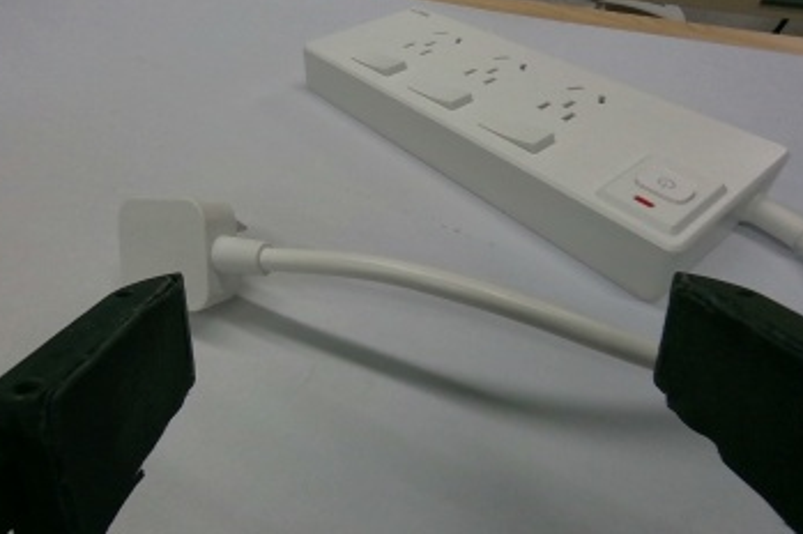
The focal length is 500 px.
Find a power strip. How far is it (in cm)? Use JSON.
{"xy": [617, 171], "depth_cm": 18.0}
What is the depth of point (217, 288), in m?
0.16
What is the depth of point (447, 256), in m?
0.19
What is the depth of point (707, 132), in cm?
19.7
